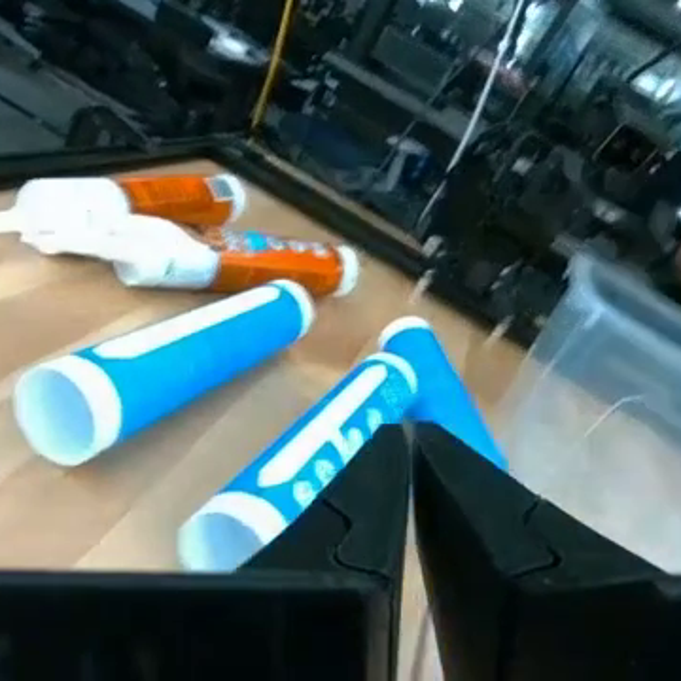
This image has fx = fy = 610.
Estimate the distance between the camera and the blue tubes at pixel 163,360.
30.0 centimetres
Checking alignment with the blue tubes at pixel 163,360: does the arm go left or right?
left
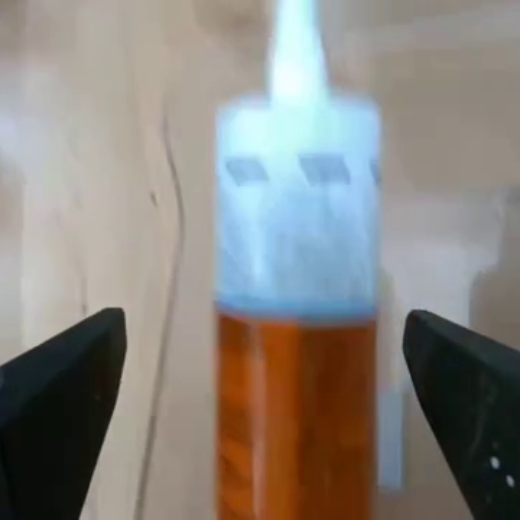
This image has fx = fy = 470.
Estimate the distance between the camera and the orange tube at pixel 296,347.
11.0 centimetres
